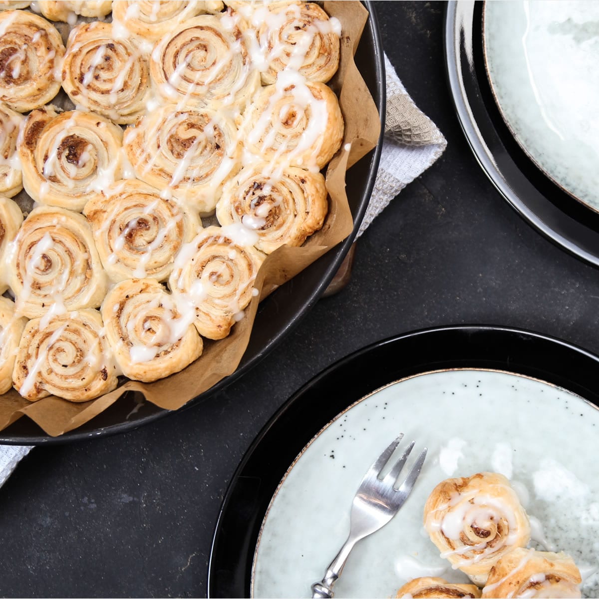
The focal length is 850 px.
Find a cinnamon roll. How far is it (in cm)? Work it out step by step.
Location: (139, 231)
Edge pixels: (83, 212), (187, 242)
Size in pixels = sqrt((187 - 83)^2 + (242 - 212)^2) = 108 px
Physical size: about 4.9 cm
Distance = focal length * physical size / size in pixels = 850 * 4.9 / 108 = 38.6 cm
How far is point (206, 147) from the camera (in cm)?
38.7
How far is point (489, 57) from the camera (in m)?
0.430
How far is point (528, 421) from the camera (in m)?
0.433
